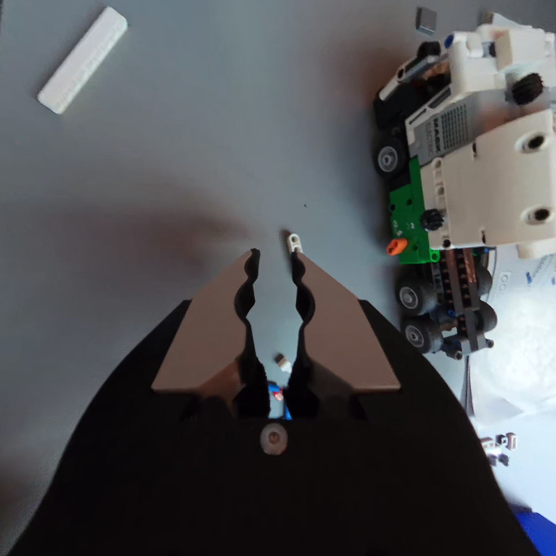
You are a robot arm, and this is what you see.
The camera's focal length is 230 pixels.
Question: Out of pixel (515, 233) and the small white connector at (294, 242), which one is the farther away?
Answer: The small white connector at (294, 242)

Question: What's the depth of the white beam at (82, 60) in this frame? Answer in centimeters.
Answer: 13.5 cm

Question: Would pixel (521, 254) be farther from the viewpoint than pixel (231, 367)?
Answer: Yes

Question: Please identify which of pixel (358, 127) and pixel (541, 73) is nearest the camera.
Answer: Pixel (541, 73)

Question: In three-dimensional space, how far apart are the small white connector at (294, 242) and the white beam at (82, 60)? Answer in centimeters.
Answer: 16.5 cm

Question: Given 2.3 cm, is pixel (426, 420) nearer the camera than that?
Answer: No

